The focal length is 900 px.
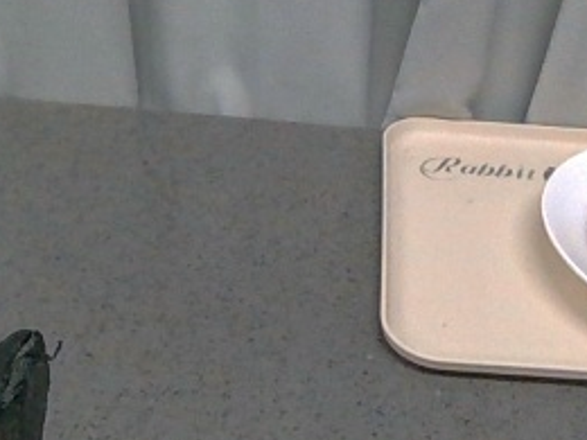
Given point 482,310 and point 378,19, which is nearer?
point 482,310

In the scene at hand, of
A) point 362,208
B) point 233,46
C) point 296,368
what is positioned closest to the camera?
point 296,368

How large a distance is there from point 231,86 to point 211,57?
0.092 feet

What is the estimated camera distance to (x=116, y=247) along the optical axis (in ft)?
1.873

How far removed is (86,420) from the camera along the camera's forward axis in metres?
0.451

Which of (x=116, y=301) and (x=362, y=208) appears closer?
(x=116, y=301)

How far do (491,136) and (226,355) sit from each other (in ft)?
1.006

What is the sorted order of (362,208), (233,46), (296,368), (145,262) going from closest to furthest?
(296,368)
(145,262)
(362,208)
(233,46)

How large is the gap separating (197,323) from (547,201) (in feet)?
0.760

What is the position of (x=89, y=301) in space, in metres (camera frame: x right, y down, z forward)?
(-0.118, 0.047, 0.527)

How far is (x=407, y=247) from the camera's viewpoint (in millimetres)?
576

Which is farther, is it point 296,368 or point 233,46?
point 233,46

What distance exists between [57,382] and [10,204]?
0.175 metres

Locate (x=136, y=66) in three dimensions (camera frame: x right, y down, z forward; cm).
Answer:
(-12.4, -12.2, 71.7)

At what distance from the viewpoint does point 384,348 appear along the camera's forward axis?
502 mm

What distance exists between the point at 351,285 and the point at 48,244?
0.627 ft

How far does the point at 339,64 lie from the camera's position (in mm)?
675

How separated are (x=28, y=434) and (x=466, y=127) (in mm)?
626

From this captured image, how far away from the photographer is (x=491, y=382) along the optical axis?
48.2 centimetres

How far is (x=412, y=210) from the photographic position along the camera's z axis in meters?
0.610

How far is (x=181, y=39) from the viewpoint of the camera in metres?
0.686

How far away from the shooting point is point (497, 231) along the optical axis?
594 mm

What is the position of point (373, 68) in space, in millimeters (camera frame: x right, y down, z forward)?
(62, -116, 687)
